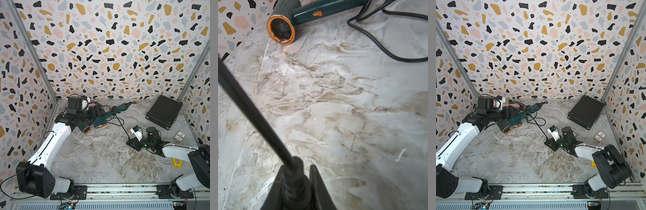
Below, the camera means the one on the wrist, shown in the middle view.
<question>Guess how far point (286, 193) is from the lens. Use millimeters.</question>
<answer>58 millimeters.</answer>
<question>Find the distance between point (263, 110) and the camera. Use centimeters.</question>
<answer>I'd estimate 23.8 centimeters.</answer>
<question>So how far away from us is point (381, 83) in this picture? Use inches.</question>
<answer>Maybe 7.6 inches.</answer>
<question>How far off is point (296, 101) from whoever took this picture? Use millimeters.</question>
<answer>I'd say 221 millimeters.</answer>
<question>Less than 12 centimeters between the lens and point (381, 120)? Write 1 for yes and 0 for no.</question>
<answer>0</answer>
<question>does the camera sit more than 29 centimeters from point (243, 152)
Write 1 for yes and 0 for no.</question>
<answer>0</answer>
